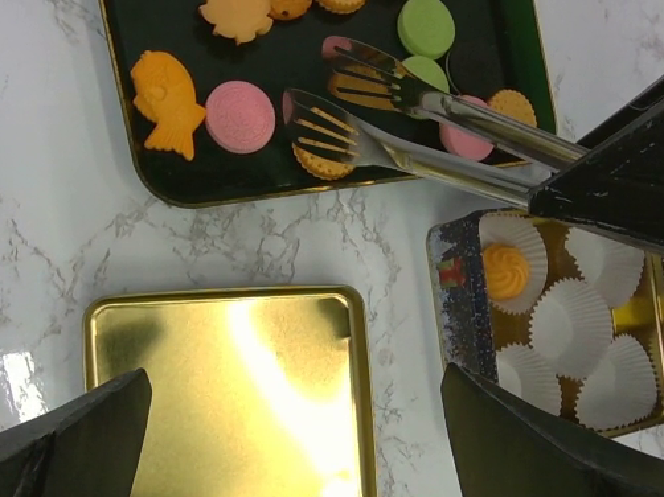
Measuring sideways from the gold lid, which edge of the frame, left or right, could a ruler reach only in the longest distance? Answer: right
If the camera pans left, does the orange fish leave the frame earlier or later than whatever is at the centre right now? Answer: later
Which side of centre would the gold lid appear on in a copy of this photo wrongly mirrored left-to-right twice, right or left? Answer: left
